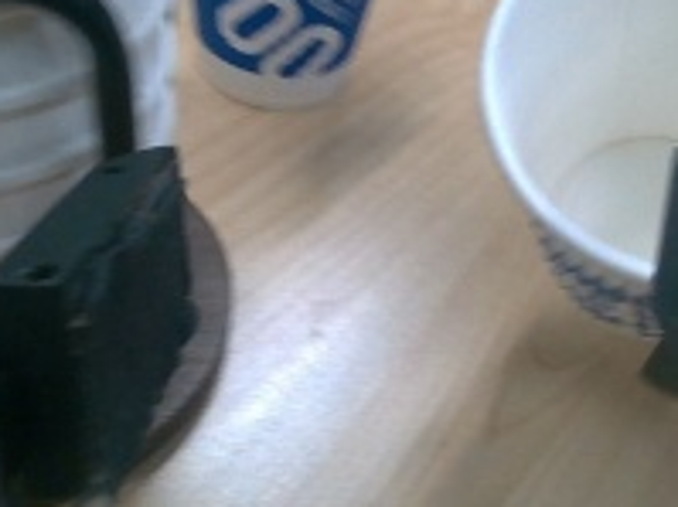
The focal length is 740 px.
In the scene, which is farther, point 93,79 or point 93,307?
point 93,79

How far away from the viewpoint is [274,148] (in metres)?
0.26

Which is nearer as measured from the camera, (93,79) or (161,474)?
(93,79)

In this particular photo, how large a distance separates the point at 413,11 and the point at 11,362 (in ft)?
0.96

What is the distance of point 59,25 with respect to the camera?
10.2cm

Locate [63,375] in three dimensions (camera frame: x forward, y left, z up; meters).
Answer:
(0.075, 0.027, -0.012)

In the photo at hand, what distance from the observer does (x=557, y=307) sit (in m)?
0.23

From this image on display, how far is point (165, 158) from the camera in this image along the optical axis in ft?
0.31

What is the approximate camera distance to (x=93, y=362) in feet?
0.25

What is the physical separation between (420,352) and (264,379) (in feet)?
0.15

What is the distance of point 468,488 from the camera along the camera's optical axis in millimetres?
189

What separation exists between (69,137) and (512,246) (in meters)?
0.16

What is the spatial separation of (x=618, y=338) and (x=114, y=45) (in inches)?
7.15

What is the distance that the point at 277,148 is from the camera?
0.26 meters

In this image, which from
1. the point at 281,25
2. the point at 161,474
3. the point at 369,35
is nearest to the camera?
the point at 161,474

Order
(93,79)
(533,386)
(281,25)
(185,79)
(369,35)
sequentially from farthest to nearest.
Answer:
(369,35)
(185,79)
(281,25)
(533,386)
(93,79)

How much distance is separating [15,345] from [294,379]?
0.430 ft

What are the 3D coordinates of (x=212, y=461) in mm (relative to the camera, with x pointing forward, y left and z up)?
(185, 30, -50)

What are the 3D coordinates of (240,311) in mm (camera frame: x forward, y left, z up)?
(214, 28, -16)

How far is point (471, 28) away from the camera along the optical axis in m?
0.33

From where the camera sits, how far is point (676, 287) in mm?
95

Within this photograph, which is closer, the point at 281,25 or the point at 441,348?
the point at 441,348

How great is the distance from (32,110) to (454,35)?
0.25 metres
